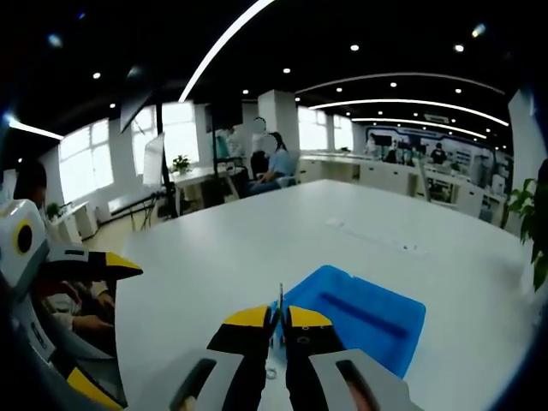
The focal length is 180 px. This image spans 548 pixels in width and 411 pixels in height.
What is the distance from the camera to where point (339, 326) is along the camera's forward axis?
0.203 meters

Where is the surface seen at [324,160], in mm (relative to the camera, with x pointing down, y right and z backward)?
(-1048, 866, -3084)

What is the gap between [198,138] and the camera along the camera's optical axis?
13.081ft

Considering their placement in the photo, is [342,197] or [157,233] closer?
[157,233]

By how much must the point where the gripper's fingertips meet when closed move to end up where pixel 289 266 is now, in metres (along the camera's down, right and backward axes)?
(0.033, 0.023, -0.220)

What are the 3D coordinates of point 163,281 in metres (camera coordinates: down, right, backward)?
(0.128, -0.229, -0.303)

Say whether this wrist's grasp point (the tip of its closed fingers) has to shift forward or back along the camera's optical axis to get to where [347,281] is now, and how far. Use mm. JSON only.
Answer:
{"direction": "forward", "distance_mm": 107}

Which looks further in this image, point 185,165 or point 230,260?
point 185,165

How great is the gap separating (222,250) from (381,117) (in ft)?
20.842

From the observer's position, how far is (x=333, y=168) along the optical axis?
3.304 meters

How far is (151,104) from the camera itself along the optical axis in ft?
9.687

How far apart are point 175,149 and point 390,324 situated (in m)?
4.790

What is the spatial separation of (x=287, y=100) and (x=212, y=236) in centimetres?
413.1

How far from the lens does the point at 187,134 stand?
378.1cm

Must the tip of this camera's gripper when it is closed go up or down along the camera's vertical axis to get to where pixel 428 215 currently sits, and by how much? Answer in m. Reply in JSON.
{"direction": "up", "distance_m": 0.074}

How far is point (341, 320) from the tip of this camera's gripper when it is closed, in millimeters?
147

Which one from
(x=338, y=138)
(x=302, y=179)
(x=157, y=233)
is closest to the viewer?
(x=157, y=233)

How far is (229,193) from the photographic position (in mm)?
2408

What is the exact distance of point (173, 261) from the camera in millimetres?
370

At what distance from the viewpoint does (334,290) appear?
25.1 cm

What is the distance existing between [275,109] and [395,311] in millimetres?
4119

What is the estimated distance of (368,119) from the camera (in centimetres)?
482.7

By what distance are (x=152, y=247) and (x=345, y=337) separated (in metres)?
0.511

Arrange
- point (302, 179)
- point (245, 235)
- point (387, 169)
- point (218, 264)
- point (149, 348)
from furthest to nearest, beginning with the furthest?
point (302, 179), point (387, 169), point (245, 235), point (218, 264), point (149, 348)

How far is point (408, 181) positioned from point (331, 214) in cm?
217.3

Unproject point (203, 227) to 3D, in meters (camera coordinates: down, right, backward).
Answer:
(0.028, -0.232, -0.547)

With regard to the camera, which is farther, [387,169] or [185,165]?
[185,165]
